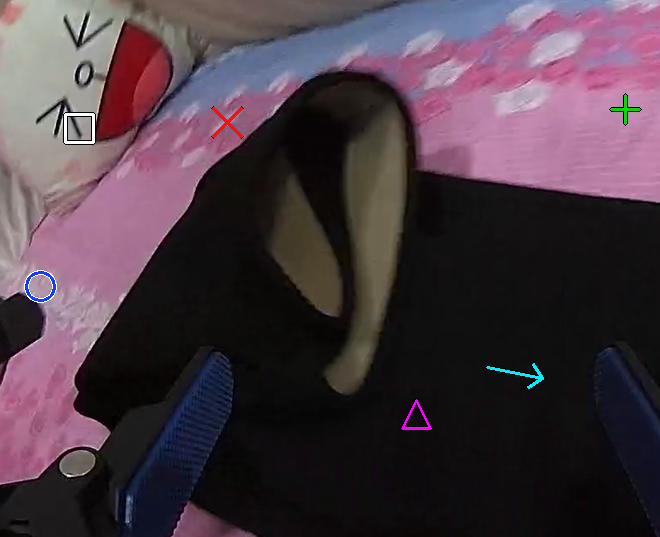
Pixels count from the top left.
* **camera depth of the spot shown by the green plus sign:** 25.3cm.
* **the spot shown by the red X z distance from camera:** 59.0cm.
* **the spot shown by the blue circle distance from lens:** 65.5cm.
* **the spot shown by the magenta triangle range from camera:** 21.6cm.
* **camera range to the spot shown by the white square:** 72.7cm.
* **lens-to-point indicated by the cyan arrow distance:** 19.2cm.
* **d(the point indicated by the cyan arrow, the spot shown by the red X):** 49.5cm.
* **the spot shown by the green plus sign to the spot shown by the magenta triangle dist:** 20.3cm.
